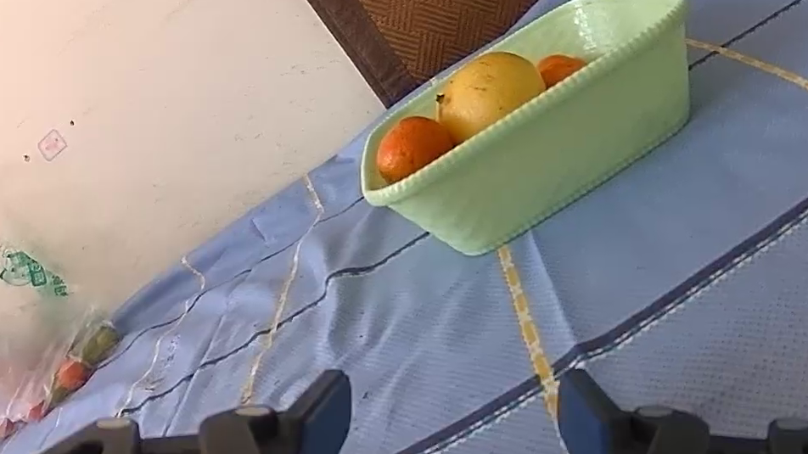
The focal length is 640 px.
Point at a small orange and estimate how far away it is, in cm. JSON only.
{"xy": [415, 139], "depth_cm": 31.0}
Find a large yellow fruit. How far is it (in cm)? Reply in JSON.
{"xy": [500, 81], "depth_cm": 31.1}
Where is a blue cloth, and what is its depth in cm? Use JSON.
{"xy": [797, 258], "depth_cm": 17.5}
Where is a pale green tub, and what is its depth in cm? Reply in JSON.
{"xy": [599, 120], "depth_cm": 26.2}
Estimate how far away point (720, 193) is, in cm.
22.4
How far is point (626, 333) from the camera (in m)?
0.198
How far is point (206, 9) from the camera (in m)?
0.539
